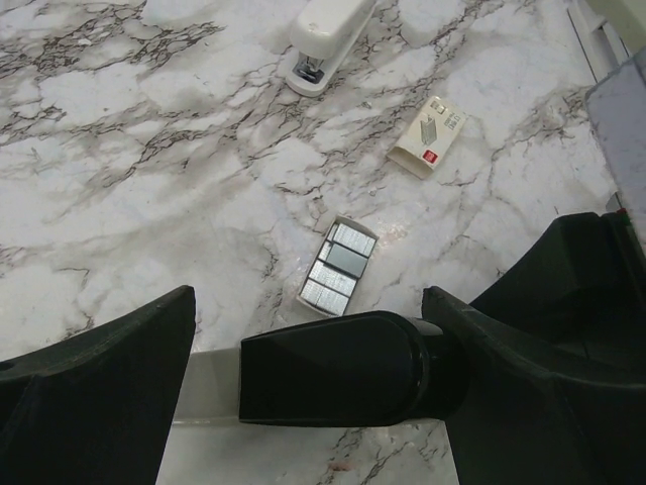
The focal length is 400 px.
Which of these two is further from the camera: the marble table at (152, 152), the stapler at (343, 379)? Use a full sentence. From the camera's viewpoint, the farther of the marble table at (152, 152) and the stapler at (343, 379) is the marble table.
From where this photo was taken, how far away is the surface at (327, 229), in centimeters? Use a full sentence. The surface at (327, 229) lies at roughly 24.7 cm from the camera.
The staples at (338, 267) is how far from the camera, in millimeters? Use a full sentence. The staples at (338, 267) lies at roughly 230 mm from the camera.
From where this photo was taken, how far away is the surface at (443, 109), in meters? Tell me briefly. The depth of the surface at (443, 109) is 0.273 m.
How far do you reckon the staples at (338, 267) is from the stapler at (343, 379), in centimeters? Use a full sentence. Going straight from the staples at (338, 267) to the stapler at (343, 379) covers 13.2 cm.
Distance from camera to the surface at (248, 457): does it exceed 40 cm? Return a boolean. false
